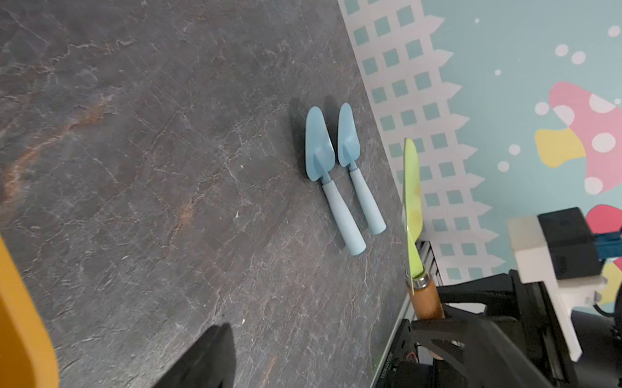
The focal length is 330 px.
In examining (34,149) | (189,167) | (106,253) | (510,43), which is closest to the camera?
(34,149)

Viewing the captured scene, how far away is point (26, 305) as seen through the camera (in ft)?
0.538

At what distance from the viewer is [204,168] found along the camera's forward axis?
32.7 cm

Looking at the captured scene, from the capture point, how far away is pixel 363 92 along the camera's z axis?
0.613 meters

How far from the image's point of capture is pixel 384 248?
59.9 centimetres

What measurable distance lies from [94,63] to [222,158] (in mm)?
125

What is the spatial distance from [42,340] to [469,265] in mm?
756

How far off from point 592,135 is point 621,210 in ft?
0.453

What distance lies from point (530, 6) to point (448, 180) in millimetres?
335

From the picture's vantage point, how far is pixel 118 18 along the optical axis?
277 mm

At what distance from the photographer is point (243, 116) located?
37.1 cm

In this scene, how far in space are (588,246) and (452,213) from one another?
55.3 cm

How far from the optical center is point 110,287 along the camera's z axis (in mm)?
259

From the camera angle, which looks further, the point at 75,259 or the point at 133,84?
the point at 133,84

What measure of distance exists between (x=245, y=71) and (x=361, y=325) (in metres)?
0.367

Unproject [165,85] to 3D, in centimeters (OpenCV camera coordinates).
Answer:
(-12.8, -9.2, 30.4)

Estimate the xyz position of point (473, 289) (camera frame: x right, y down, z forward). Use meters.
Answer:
(0.133, 0.072, 0.268)

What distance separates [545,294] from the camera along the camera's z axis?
0.230 metres

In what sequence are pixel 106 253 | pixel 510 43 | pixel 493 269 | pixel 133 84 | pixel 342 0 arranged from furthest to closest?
pixel 493 269
pixel 342 0
pixel 510 43
pixel 133 84
pixel 106 253

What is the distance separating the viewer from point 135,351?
0.268 m

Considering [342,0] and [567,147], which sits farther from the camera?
[342,0]

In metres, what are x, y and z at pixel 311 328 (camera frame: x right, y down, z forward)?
(0.004, 0.148, 0.419)

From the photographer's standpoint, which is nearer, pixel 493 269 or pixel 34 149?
pixel 34 149
